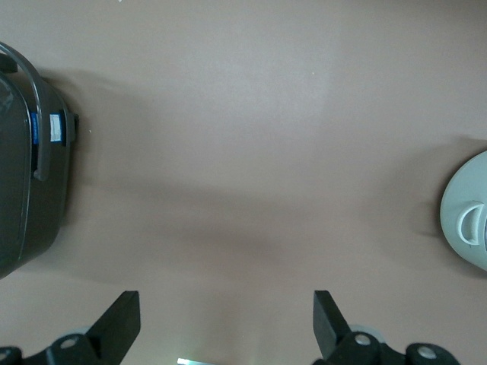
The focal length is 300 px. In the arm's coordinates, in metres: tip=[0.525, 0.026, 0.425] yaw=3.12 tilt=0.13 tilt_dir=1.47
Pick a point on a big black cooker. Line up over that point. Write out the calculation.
Big black cooker: pixel (23, 175)
Spot straight below the gripper: (242, 170)
Error right in the image ≈ -0.319 m
Error up in the image ≈ 0.025 m
Image right, in the arm's axes = (cos(yaw), sin(yaw)) = (cos(3.12), sin(3.12)) = (-1.000, 0.022)
Image up, in the arm's axes = (-sin(yaw), cos(yaw)) = (-0.022, -1.000)
Move = error right × image right + error up × image up = -0.319 × (-1.000, 0.022) + 0.025 × (-0.022, -1.000) = (0.318, -0.032) m
Target = tip + move = (0.525, 0.026) + (0.318, -0.032) = (0.843, -0.006) m
Distance to move = √(0.318² + (-0.032)²) = 0.320 m
Lined up before the move (within 0.02 m)? 0.320 ≥ 0.02, so no
